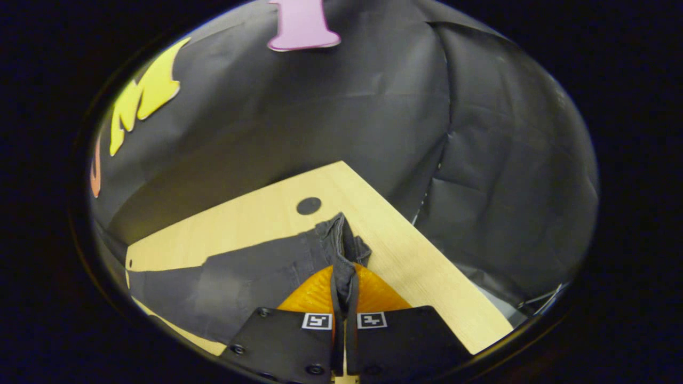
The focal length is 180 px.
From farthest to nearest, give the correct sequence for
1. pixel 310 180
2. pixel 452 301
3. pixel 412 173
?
1. pixel 412 173
2. pixel 310 180
3. pixel 452 301

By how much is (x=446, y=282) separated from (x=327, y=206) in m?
0.255

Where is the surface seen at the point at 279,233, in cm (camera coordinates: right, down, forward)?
(-11.0, 7.3, 27.9)

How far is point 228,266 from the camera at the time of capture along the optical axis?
0.708 feet

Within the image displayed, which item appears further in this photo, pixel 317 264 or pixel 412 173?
pixel 412 173

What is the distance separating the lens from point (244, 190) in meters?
0.382

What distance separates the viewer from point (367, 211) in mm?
310

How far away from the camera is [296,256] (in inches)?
9.09

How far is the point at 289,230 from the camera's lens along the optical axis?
0.284 meters

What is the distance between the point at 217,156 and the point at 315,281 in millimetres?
362

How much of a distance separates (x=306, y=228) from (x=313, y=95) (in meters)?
0.324

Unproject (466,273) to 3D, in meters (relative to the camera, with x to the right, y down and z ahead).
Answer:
(0.764, 0.538, 0.751)

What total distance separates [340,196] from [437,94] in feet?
1.659

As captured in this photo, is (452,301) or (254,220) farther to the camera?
(254,220)

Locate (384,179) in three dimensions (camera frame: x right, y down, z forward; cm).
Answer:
(13.4, -6.0, 52.8)

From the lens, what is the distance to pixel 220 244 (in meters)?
0.261

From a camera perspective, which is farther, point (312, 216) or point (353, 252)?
point (312, 216)

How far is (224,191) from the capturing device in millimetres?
354

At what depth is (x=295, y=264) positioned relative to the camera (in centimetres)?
21.9

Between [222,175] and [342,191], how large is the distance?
287 millimetres

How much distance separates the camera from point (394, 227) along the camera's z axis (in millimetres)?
274

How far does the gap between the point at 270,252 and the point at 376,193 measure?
0.779ft

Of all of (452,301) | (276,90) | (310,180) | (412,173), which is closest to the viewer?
(452,301)
